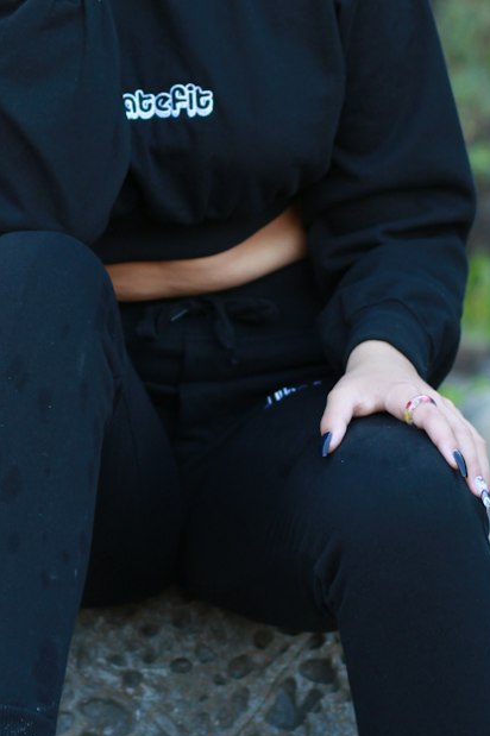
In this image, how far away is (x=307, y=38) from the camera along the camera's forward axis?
106 inches

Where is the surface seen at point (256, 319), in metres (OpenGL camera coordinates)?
(0.02, 0.07, -2.67)

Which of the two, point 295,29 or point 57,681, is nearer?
point 57,681

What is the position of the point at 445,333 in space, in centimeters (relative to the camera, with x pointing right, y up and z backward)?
(26, 5, -260)

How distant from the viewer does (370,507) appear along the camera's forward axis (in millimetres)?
2157

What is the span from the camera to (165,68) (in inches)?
104

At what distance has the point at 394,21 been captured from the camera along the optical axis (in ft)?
8.97

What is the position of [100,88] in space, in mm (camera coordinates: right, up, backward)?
(-175, 340, -2378)

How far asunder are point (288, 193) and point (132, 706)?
718 mm

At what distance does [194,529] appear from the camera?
250 centimetres

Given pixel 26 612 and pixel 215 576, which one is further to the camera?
pixel 215 576

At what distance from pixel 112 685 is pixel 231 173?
685 mm

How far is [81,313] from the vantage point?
2.20 metres

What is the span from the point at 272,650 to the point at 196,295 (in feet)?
1.59

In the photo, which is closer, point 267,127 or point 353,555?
point 353,555

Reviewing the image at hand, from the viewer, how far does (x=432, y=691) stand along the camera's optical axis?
2107 millimetres

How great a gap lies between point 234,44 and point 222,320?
0.38 metres

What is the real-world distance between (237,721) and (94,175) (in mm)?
732

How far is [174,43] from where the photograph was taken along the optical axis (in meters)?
2.66

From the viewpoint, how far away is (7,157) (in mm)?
2349

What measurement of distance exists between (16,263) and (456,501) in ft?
1.81
